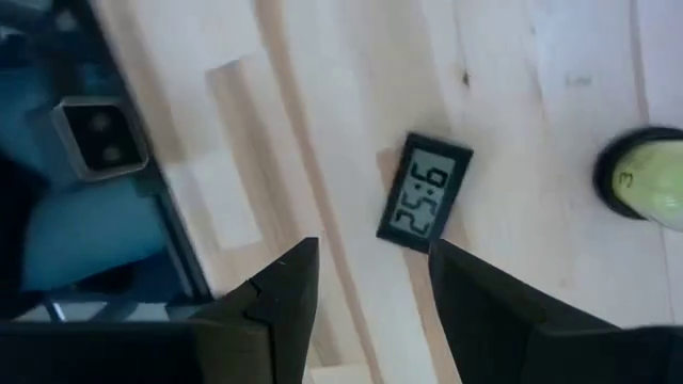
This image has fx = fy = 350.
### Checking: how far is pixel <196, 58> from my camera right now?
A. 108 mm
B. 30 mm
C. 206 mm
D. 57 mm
C

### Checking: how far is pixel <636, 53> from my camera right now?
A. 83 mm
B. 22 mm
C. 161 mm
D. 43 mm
C

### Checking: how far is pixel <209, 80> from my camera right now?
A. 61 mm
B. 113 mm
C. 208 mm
C

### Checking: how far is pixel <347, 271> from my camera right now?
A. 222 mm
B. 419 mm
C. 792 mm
A

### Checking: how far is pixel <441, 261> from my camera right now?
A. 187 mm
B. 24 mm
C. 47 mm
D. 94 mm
D

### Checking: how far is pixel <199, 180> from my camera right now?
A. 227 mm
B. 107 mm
A

